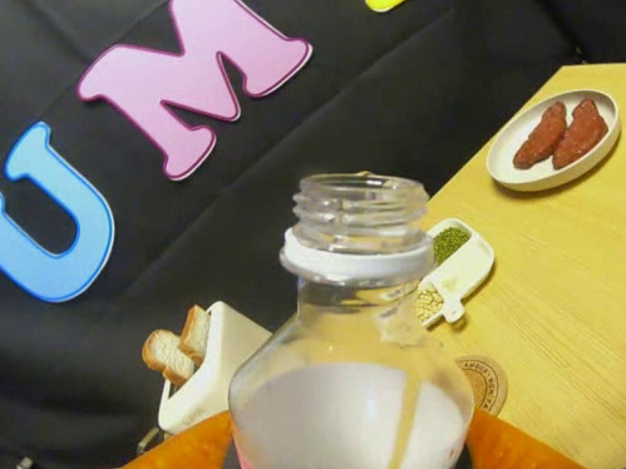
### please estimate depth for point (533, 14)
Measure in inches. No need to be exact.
29 in

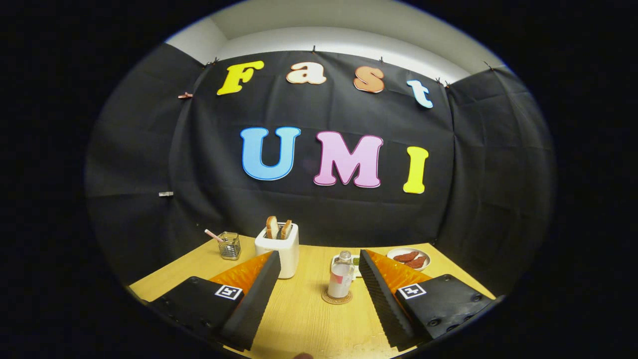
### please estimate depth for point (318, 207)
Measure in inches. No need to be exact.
32 in

